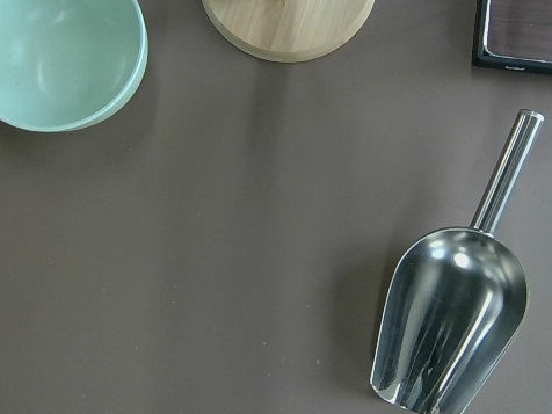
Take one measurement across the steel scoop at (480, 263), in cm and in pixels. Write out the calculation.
True size ≈ 8.3 cm
Edges: (413, 243), (525, 277)
Size in the image = √((525 − 413)² + (277 − 243)²) = 117 px
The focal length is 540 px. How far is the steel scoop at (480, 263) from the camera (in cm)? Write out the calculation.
Depth = focal length × true size ÷ size in the image = 540 × 8.3 ÷ 117 = 38.3 cm
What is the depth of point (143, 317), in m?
0.42
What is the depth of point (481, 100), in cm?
44.3
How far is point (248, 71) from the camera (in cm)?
44.5
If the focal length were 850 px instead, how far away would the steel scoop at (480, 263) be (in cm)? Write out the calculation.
Depth = focal length × true size ÷ size in the image = 850 × 8.3 ÷ 117 = 60.3 cm
